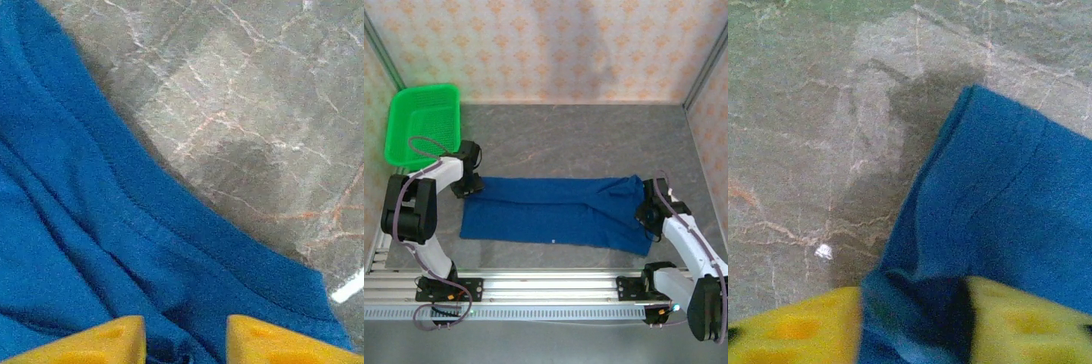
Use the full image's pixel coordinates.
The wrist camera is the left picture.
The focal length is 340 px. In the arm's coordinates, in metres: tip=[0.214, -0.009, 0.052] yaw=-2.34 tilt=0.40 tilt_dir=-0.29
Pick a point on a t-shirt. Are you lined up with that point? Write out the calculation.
T-shirt: at (9, 199)
Spot straight below the gripper: (204, 287)
Offset right in the image ≈ -0.079 m
Offset up in the image ≈ 0.033 m
Image right, in the arm's axes = (cos(yaw), sin(yaw)) = (cos(-2.34), sin(-2.34)) = (-0.696, -0.718)
Image up, in the arm's axes = (-sin(yaw), cos(yaw)) = (0.718, -0.696)
Move = offset right × image right + offset up × image up = -0.079 × (-0.696, -0.718) + 0.033 × (0.718, -0.696) = (0.079, 0.034) m
New position = tip + move = (0.214, -0.009) + (0.079, 0.034) = (0.293, 0.025) m
Length of the move = √(0.079² + 0.034²) = 0.086 m
Lined up (within 0.02 m)? 0.086 ≥ 0.02, so no
